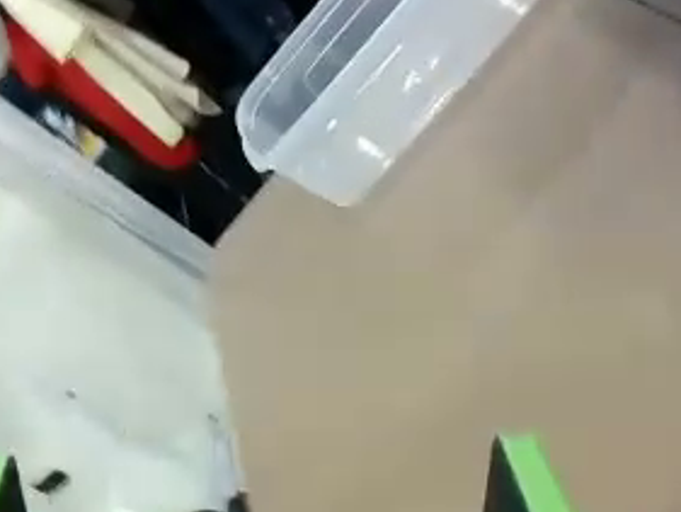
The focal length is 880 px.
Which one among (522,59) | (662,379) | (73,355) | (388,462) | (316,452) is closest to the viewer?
(662,379)

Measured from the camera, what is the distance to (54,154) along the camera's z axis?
2.230m

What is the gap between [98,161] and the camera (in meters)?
2.631

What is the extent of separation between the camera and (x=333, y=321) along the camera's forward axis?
2.363ft

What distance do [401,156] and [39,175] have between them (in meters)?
1.512

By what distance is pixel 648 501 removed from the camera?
0.382m

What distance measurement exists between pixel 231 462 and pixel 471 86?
51.8cm

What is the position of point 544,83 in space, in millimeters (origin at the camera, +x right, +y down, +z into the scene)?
(163, -134, 670)

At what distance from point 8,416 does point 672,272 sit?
2.299ft

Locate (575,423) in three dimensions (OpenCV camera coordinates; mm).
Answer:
(126, 89, 449)

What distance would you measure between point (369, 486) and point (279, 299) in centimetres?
29.6

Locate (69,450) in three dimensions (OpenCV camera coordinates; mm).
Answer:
(-295, 217, 916)

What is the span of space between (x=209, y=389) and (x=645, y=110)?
70.53 inches

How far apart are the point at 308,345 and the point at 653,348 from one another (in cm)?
34.9

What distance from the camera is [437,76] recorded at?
29.46 inches

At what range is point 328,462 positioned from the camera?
0.607m

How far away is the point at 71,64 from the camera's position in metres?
1.996

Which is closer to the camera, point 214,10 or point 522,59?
point 522,59

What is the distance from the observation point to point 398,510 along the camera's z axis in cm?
52.0

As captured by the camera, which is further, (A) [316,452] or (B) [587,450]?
(A) [316,452]

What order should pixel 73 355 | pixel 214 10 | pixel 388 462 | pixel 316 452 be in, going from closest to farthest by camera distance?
1. pixel 388 462
2. pixel 316 452
3. pixel 214 10
4. pixel 73 355

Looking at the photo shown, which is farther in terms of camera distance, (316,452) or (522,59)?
(522,59)

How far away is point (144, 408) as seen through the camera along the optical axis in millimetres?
2178
